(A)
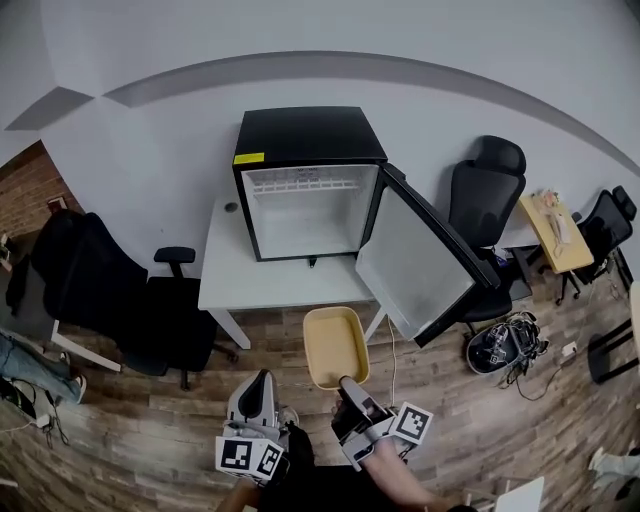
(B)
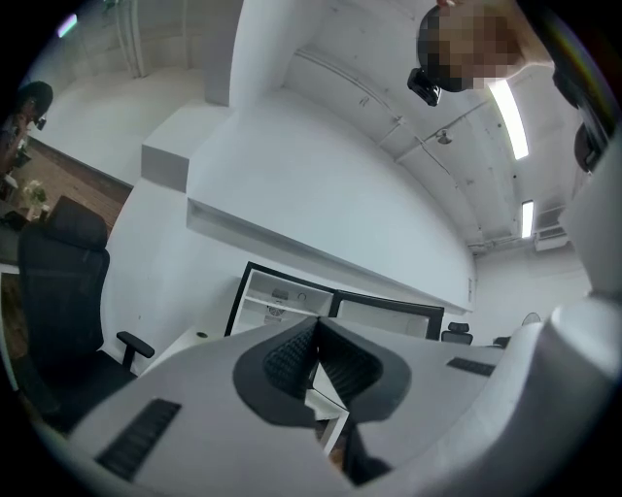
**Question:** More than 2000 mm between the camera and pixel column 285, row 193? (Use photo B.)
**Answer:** no

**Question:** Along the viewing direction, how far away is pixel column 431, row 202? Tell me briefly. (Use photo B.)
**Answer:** 1986 mm from the camera.

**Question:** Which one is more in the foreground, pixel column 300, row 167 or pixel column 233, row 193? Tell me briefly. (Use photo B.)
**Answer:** That would be pixel column 233, row 193.

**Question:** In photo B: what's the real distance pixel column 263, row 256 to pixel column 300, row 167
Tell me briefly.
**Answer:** About 742 mm.

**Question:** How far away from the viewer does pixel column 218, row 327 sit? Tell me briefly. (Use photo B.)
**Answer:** The camera is 774 mm from pixel column 218, row 327.

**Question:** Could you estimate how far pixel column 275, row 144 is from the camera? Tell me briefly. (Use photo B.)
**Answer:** 1008 mm, roughly.

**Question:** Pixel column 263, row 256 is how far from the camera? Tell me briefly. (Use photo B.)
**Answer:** 980 mm from the camera.

